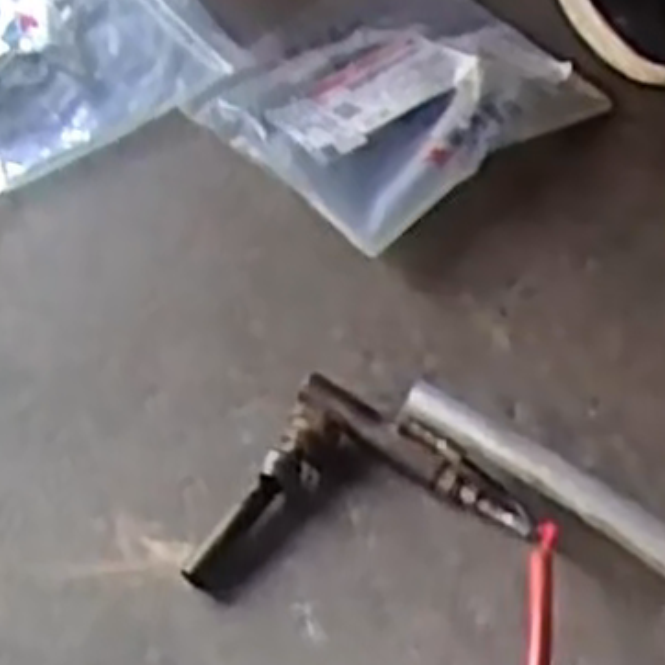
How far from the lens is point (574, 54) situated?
770 millimetres

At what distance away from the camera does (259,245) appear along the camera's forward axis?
695mm

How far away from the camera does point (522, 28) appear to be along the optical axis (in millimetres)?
789

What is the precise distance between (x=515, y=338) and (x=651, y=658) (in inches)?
6.08

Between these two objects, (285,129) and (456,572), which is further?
(285,129)

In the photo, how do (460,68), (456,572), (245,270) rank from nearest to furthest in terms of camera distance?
(456,572)
(245,270)
(460,68)

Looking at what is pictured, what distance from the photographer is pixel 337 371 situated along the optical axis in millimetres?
653

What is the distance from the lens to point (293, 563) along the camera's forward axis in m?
0.596

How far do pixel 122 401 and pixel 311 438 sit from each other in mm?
91

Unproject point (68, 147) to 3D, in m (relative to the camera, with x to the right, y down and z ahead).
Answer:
(-0.134, -0.094, 0.735)

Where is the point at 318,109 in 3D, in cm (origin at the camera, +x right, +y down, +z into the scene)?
(-0.7, -11.2, 72.9)

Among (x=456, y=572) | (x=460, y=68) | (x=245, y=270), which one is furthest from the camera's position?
(x=460, y=68)

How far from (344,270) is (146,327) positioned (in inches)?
3.76

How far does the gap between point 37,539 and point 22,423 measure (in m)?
0.059

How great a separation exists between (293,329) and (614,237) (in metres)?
0.156

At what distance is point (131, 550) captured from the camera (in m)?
0.598

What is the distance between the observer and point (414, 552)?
59.5cm

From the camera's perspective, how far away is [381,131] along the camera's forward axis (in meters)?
0.717

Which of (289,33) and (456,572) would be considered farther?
(289,33)

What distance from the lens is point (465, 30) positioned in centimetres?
78.4

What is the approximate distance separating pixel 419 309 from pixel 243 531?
0.137m

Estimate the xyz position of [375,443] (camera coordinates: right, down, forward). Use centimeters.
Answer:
(1.8, 4.5, 61.7)
